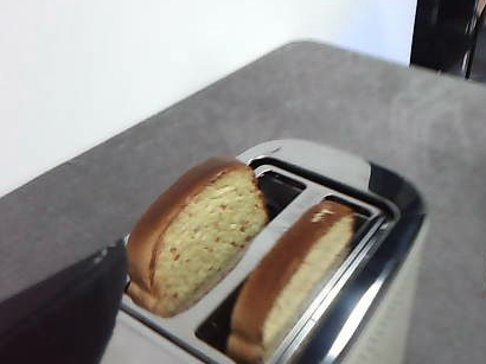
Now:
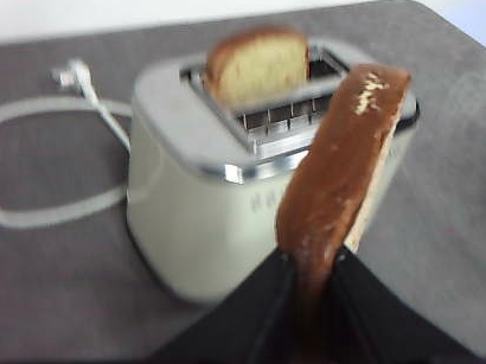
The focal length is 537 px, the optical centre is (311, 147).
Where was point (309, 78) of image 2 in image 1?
[269, 206]
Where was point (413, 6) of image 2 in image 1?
[307, 46]
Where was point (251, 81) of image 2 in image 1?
[197, 252]
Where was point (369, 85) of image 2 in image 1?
moved
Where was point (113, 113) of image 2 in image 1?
hidden
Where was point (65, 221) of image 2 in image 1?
out of view
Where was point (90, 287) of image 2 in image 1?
out of view
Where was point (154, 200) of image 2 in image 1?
out of view
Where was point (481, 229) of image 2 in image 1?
out of view
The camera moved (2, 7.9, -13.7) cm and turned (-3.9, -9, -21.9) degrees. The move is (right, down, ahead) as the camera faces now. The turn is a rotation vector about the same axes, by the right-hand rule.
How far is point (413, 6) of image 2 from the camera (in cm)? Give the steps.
Same point in image 1: (307, 46)
Lens distortion: small
With the camera's turn undone = (307, 46) rotated by (3.9, 9, 21.9) degrees = (437, 29)
Parallax in x = 437 − 413 = 24 px
Pixels from centre = 437 − 311 = 126 px
Depth = (focal length × move right − pixels from centre × move ahead) ÷ parallax = (537 × 2 − 126 × (-13.7)) ÷ 24 = (1074 − (-1726.2)) ÷ 24 = 2800.2 ÷ 24 = 116.7 cm
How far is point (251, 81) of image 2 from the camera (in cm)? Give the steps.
Same point in image 1: (197, 252)
Lens distortion: small
With the camera's turn undone = (197, 252) rotated by (3.9, 9, 21.9) degrees = (259, 181)
Parallax in y = 181 − 81 = 100 px
Pixels from centre = 181 − 147 = 34 px
Depth = (focal length × move down − pixels from centre × move ahead) ÷ parallax = (537 × 7.9 − 34 × (-13.7)) ÷ 100 = (4242.3 − (-465.8)) ÷ 100 = 4708.1 ÷ 100 = 47.1 cm
